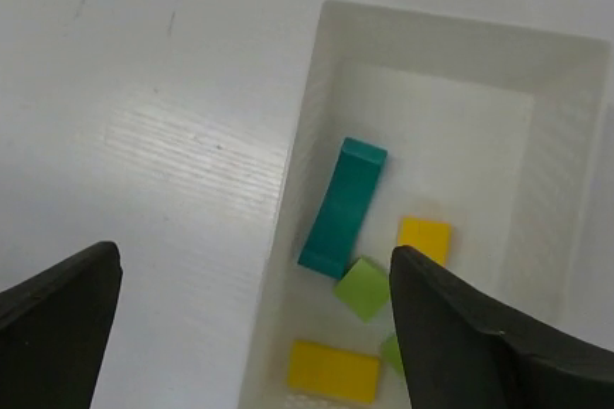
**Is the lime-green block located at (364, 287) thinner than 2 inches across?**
Yep.

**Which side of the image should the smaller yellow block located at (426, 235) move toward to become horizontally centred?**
left

